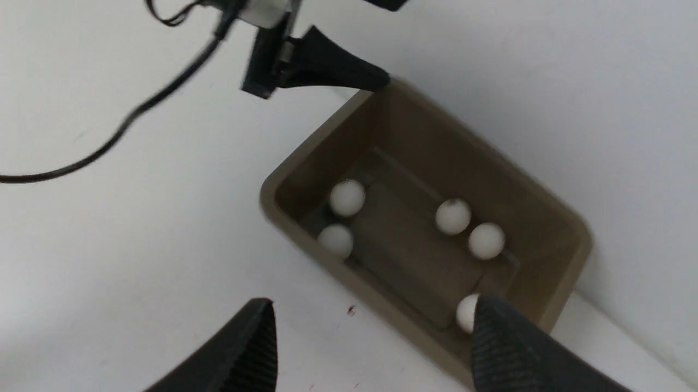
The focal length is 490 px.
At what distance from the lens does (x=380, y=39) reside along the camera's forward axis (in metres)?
0.578

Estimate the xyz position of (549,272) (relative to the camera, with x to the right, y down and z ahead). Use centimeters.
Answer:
(20.1, 7.2, 52.5)

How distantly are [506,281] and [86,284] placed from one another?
44.9cm

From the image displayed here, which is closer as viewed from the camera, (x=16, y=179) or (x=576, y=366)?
(x=576, y=366)

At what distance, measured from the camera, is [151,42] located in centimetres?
62.0

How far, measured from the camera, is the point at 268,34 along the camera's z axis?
12.70 inches

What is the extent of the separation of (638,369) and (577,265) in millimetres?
181

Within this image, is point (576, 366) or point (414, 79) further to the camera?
point (414, 79)

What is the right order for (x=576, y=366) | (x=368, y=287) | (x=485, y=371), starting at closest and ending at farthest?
(x=576, y=366) < (x=485, y=371) < (x=368, y=287)

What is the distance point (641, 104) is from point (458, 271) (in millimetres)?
253

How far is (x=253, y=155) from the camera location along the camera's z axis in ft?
1.910

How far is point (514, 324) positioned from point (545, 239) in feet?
1.666

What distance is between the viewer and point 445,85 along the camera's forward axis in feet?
1.852

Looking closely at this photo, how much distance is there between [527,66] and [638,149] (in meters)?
0.130

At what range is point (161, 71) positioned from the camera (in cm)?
60.5

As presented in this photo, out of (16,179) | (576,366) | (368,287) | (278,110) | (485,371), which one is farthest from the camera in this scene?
(278,110)

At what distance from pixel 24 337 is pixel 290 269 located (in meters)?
0.249

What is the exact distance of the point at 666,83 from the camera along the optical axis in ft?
1.351

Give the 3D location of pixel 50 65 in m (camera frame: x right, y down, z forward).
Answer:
(-0.359, -0.163, 0.577)

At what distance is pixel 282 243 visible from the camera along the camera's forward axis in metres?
0.543

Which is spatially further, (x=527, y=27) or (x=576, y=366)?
(x=527, y=27)

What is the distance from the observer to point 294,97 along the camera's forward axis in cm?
63.1

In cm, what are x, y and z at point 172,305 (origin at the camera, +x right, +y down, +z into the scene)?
(-18.4, 9.9, 48.9)
